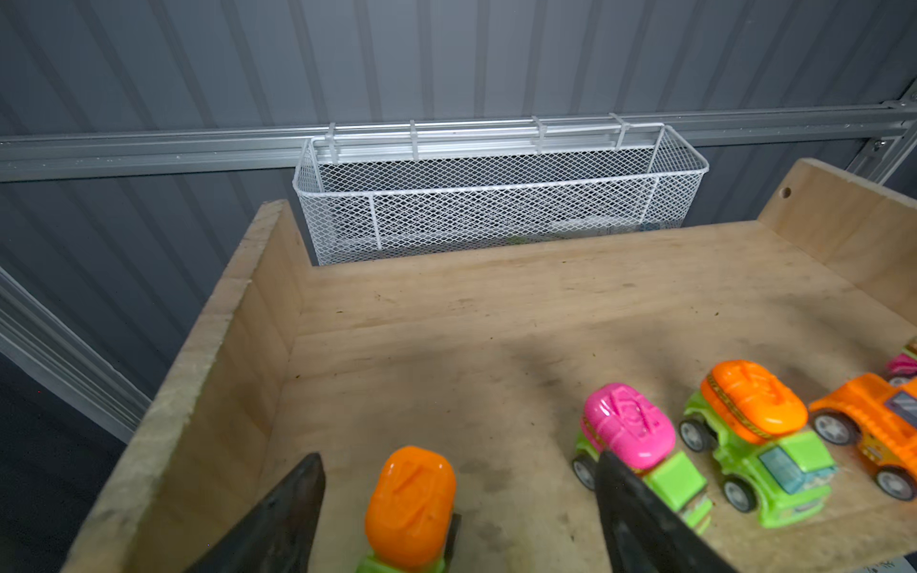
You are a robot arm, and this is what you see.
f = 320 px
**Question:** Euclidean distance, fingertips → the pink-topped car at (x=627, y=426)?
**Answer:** 6.6 centimetres.

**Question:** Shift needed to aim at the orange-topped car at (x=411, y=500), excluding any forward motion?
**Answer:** 1.3 centimetres left, then 0.7 centimetres down.

